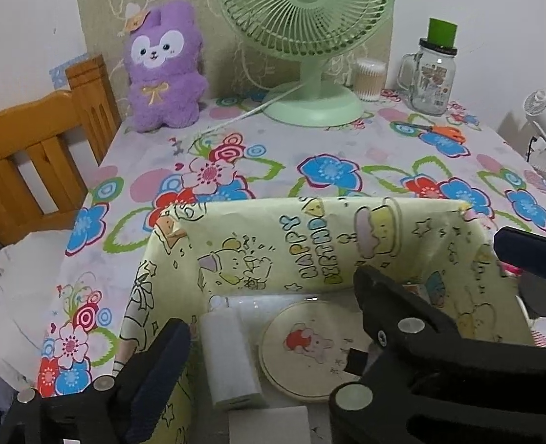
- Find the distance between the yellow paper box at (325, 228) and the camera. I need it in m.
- 0.177 m
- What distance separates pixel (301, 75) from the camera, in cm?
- 44.8 cm
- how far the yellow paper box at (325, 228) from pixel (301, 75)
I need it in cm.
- 36.5 cm
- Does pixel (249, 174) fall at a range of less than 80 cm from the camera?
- yes
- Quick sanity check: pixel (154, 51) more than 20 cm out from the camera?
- yes
